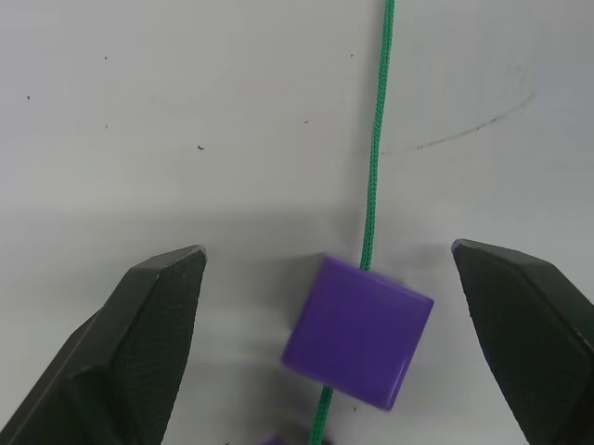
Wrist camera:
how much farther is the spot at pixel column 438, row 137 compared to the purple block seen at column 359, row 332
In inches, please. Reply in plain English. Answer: Relative to the camera, the spot at pixel column 438, row 137 is deeper than the purple block seen at column 359, row 332 by 1 inch.
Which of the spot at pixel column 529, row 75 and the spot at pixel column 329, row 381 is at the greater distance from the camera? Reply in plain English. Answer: Looking at the spot at pixel column 529, row 75 and the spot at pixel column 329, row 381, the one further back is the spot at pixel column 529, row 75.
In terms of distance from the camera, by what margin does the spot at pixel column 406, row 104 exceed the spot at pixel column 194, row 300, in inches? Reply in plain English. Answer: The depth of the spot at pixel column 406, row 104 exceeds that of the spot at pixel column 194, row 300 by 1 inch.
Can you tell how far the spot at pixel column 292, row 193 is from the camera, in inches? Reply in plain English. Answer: The depth at the spot at pixel column 292, row 193 is 5 inches.
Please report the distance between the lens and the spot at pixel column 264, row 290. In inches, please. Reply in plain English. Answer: The spot at pixel column 264, row 290 has a depth from the camera of 4 inches.
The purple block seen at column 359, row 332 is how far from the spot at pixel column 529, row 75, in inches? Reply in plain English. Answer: Going straight from the spot at pixel column 529, row 75 to the purple block seen at column 359, row 332 covers 4 inches.
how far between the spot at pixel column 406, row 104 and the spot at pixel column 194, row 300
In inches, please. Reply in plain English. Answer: A straight line from the spot at pixel column 406, row 104 to the spot at pixel column 194, row 300 would be 3 inches long.
